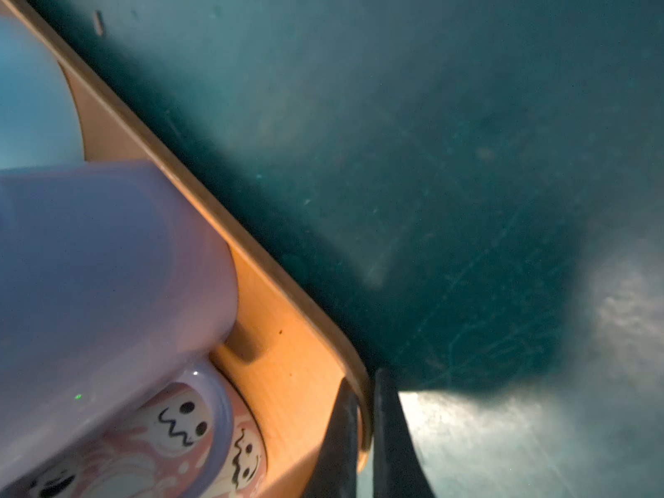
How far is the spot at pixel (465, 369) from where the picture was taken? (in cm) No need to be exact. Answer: Roughly 8 cm from the viewpoint.
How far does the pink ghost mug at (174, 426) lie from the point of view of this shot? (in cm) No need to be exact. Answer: The camera is 11 cm from the pink ghost mug at (174, 426).
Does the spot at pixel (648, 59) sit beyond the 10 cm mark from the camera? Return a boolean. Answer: false
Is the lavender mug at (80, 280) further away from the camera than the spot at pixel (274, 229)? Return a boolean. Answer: false
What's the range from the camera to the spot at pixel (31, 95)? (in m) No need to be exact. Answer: Close to 0.12 m.
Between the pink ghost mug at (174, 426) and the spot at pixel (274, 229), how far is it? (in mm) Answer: The distance is about 76 mm.
